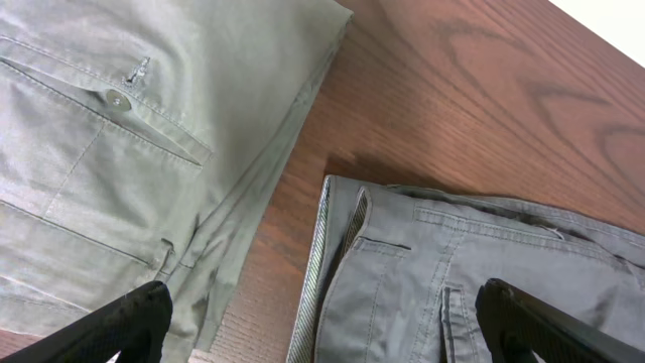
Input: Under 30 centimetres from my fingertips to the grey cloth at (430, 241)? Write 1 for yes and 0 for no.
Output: 1
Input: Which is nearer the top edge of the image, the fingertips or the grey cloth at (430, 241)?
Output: the grey cloth at (430, 241)
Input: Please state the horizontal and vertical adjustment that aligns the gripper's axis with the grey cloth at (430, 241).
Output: 8.8 centimetres to the right, 9.3 centimetres down
